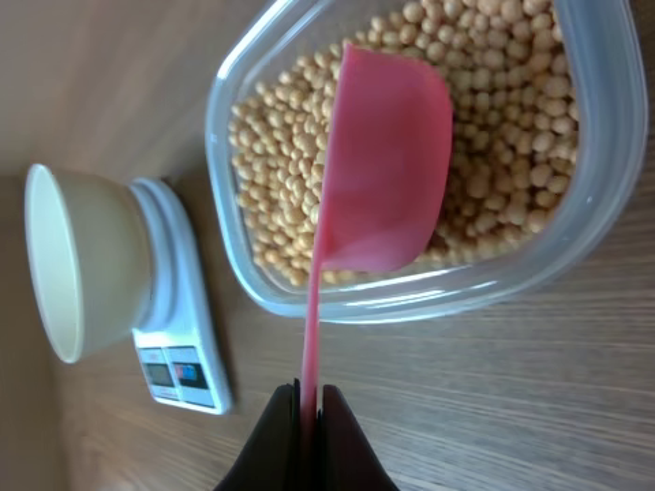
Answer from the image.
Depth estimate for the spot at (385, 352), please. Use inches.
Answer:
9.4
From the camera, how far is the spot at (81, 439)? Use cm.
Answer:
83.8
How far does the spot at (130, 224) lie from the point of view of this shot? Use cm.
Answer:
34.0
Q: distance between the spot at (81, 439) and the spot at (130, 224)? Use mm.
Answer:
715
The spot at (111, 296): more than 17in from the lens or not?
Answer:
No.
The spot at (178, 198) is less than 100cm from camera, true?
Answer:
Yes.
